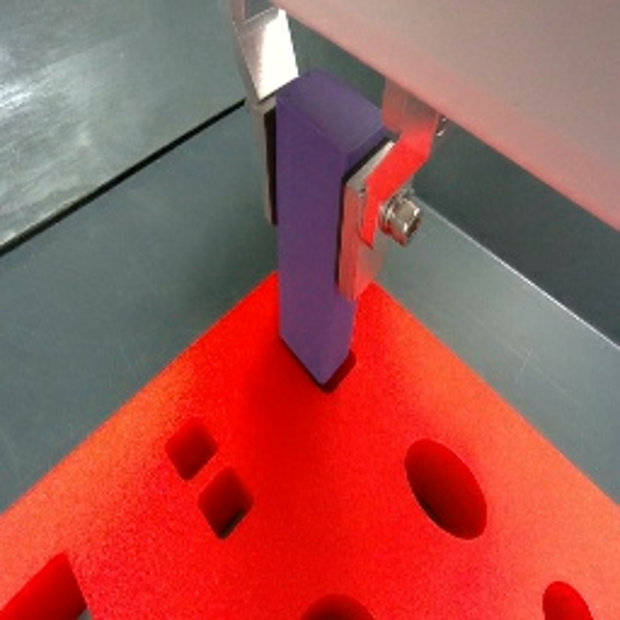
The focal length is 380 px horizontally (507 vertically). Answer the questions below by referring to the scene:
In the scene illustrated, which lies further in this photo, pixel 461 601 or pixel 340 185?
pixel 461 601

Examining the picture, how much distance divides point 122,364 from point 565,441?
0.28 meters

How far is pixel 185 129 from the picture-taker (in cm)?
36.0

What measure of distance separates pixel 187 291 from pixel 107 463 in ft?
0.41

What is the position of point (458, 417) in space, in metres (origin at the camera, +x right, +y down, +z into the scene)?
(0.074, 0.038, 0.178)

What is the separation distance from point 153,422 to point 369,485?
9.9cm

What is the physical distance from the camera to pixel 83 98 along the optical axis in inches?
12.41

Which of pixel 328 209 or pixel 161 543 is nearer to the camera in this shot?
pixel 328 209

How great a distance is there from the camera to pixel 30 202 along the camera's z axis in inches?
11.54

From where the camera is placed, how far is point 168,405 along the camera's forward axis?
0.580 feet

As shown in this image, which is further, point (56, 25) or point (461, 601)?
point (56, 25)

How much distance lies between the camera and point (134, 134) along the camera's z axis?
1.100 feet

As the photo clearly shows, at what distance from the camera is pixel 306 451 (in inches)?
6.62

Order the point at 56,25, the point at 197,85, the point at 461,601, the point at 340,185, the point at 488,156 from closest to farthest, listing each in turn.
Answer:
the point at 340,185 → the point at 461,601 → the point at 488,156 → the point at 56,25 → the point at 197,85

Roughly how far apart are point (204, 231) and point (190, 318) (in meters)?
0.07

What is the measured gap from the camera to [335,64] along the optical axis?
0.35m

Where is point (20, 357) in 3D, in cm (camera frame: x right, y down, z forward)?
(-18.5, 2.3, 24.5)

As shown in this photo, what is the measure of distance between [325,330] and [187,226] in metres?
0.19

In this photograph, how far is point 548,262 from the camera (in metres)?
0.27

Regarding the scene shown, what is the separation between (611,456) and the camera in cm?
22.3

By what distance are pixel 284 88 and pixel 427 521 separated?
137 millimetres

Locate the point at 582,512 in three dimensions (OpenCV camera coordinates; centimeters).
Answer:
(11.8, 6.4, 15.8)

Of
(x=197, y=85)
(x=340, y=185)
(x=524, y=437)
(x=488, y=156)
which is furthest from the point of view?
(x=197, y=85)
